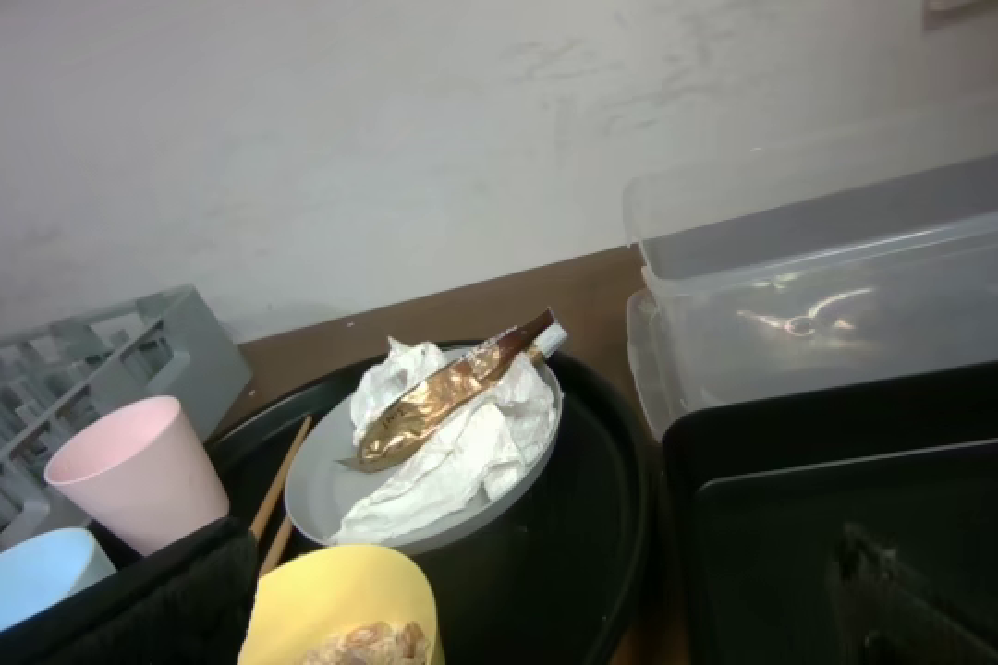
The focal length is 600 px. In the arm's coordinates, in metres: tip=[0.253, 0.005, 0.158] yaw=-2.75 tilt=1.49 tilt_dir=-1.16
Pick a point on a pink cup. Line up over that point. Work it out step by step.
Pink cup: pixel (130, 468)
Where the gripper would land: below the picture
Error right in the picture ≈ -0.263 m
Error up in the picture ≈ 0.185 m
Picture right, in the arm's axes = (cos(yaw), sin(yaw)) = (cos(-2.75), sin(-2.75)) = (-0.924, -0.382)
Picture up, in the arm's axes = (-sin(yaw), cos(yaw)) = (0.382, -0.924)
Move = error right × picture right + error up × picture up = -0.263 × (-0.924, -0.382) + 0.185 × (0.382, -0.924) = (0.314, -0.070) m
Target = tip + move = (0.253, 0.005) + (0.314, -0.070) = (0.567, -0.065) m
Length of the move = √(0.314² + (-0.070)²) = 0.322 m
Already lined up (within 0.02 m)? 0.322 ≥ 0.02, so no
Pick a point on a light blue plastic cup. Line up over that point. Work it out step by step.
Light blue plastic cup: pixel (56, 562)
Where the gripper would land: below the picture
Error right in the picture ≈ -0.264 m
Error up in the picture ≈ 0.125 m
Picture right, in the arm's axes = (cos(yaw), sin(yaw)) = (cos(-2.75), sin(-2.75)) = (-0.924, -0.382)
Picture up, in the arm's axes = (-sin(yaw), cos(yaw)) = (0.382, -0.924)
Move = error right × picture right + error up × picture up = -0.264 × (-0.924, -0.382) + 0.125 × (0.382, -0.924) = (0.292, -0.015) m
Target = tip + move = (0.253, 0.005) + (0.292, -0.015) = (0.545, -0.010) m
Length of the move = √(0.292² + (-0.015)²) = 0.292 m
Already lined up (within 0.02 m)? 0.292 ≥ 0.02, so no
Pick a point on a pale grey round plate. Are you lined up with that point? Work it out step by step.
Pale grey round plate: pixel (328, 486)
Where the gripper would land: below the picture
Error right in the picture ≈ -0.190 m
Error up in the picture ≈ 0.227 m
Picture right, in the arm's axes = (cos(yaw), sin(yaw)) = (cos(-2.75), sin(-2.75)) = (-0.924, -0.382)
Picture up, in the arm's axes = (-sin(yaw), cos(yaw)) = (0.382, -0.924)
Move = error right × picture right + error up × picture up = -0.190 × (-0.924, -0.382) + 0.227 × (0.382, -0.924) = (0.262, -0.137) m
Target = tip + move = (0.253, 0.005) + (0.262, -0.137) = (0.515, -0.132) m
Length of the move = √(0.262² + (-0.137)²) = 0.296 m
Lined up (within 0.02 m)? 0.296 ≥ 0.02, so no
